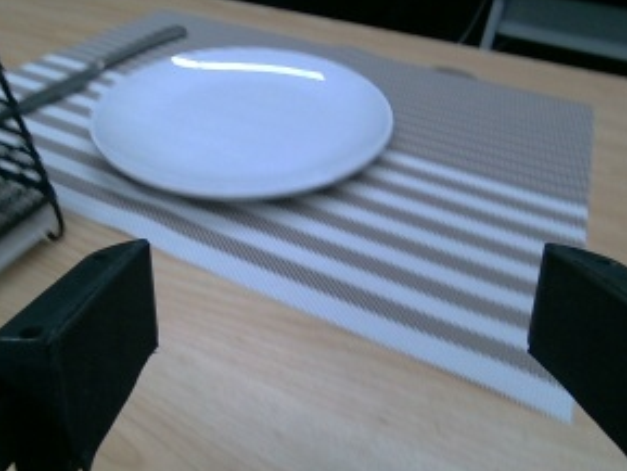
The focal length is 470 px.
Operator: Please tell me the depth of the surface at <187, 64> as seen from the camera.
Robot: around 37.7 cm
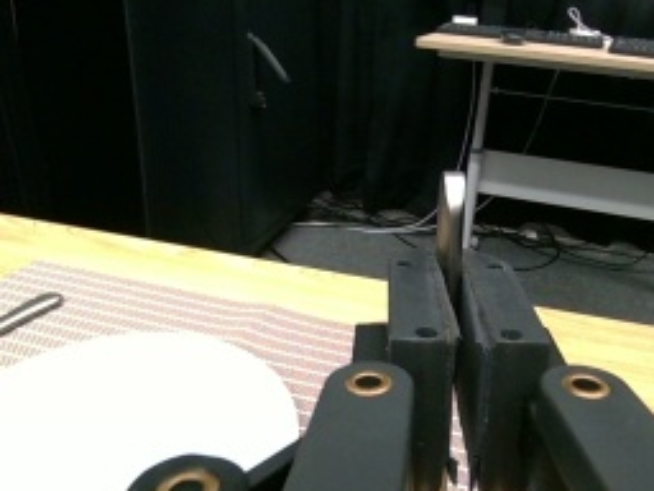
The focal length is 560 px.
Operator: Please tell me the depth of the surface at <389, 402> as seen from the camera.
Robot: around 6.6 cm
